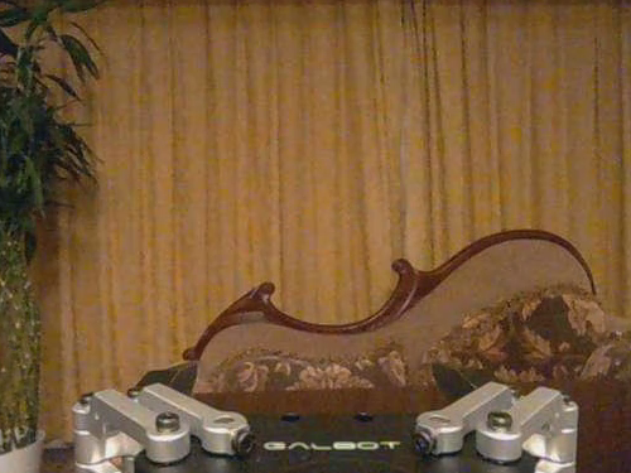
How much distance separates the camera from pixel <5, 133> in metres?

1.72

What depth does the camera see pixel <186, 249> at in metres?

2.50

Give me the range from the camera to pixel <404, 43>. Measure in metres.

2.61

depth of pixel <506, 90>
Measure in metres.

2.66

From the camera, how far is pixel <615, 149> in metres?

2.70

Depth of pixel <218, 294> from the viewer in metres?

2.52

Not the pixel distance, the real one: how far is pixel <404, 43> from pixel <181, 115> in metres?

1.20

